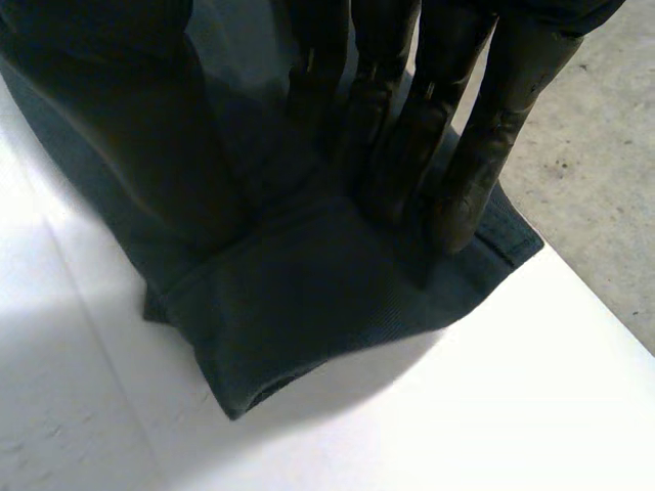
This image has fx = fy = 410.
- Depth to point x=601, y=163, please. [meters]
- 0.482 meters
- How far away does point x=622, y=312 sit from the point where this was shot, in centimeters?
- 48.5 centimeters
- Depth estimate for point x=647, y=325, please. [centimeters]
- 47.2 centimeters
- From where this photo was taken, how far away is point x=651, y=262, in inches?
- 18.2 inches
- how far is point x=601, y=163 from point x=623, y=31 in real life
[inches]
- 5.8 inches
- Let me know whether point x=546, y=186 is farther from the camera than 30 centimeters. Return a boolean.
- True
